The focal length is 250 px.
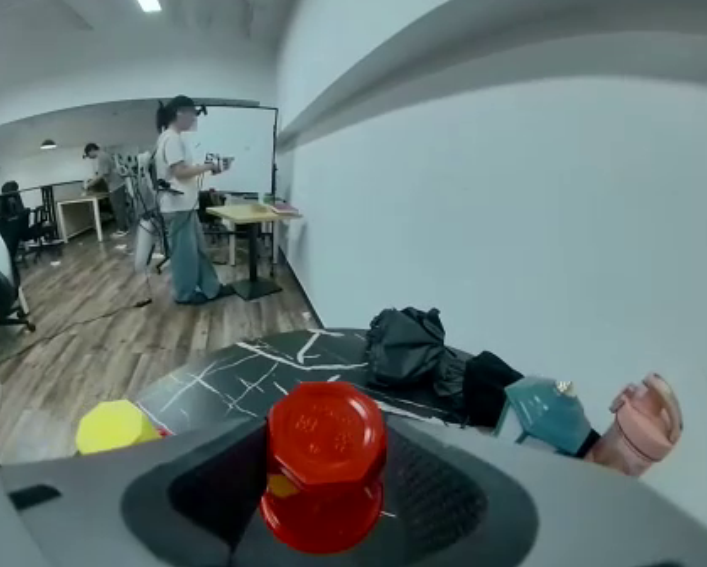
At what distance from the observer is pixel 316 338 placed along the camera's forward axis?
1.631 ft

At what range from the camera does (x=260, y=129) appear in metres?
2.294

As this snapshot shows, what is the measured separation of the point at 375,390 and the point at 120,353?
164.0 centimetres

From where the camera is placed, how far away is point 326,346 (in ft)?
1.565

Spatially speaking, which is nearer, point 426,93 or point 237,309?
point 426,93

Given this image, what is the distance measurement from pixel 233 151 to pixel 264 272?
132.5cm

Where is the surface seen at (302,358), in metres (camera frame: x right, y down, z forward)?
(-0.089, 0.134, 0.435)

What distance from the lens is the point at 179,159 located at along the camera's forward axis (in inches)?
55.25

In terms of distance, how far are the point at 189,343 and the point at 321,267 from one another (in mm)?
1024

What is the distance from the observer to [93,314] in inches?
53.97

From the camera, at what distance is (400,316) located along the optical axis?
456 millimetres

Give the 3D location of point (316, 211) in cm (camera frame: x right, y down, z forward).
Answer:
(-27.3, -54.2, 186.3)

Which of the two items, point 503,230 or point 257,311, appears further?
point 257,311

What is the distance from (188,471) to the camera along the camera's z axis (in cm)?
4.7

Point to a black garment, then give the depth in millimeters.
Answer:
[415,345], 410 millimeters

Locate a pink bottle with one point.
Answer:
(638, 421)

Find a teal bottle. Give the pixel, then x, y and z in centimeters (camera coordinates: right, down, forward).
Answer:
(549, 414), at (15.1, 9.6, 15.6)

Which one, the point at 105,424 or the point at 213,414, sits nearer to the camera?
the point at 105,424

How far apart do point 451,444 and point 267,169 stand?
2830 millimetres

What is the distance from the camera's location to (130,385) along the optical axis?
969mm
